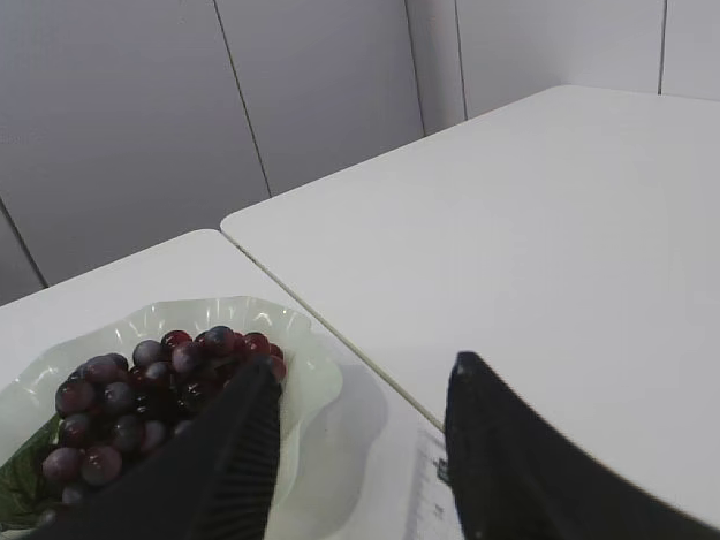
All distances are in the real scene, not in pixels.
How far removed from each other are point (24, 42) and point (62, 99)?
0.09m

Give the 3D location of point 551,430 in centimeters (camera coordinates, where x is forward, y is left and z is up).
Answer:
(8.8, -2.9, -2.5)

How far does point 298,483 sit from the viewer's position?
1.073 ft

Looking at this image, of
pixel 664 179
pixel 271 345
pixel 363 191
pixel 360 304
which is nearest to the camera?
pixel 271 345

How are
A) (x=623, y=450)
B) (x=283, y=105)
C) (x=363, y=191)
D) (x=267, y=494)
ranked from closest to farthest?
(x=267, y=494) → (x=623, y=450) → (x=363, y=191) → (x=283, y=105)

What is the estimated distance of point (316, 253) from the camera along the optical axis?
1.858 ft

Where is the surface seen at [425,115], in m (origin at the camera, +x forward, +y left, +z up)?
(1.371, -0.161, 0.378)

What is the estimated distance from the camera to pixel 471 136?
2.586 feet

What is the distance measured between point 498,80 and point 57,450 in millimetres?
1017

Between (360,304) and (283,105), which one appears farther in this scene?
(283,105)

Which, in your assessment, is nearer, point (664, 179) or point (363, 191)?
point (664, 179)

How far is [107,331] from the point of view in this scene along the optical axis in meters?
0.41

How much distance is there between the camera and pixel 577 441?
1.025ft

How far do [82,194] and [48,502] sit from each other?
754 mm

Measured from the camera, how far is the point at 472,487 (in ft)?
0.33

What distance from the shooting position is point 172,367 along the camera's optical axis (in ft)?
1.10

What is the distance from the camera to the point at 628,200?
533mm

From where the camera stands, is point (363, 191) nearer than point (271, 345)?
No

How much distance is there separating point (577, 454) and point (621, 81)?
904 mm

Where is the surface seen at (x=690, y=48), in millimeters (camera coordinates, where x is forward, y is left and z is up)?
(741, -437, 293)

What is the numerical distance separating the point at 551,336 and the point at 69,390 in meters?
0.30

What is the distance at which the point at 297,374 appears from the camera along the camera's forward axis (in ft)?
1.16

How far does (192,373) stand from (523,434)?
0.27 meters
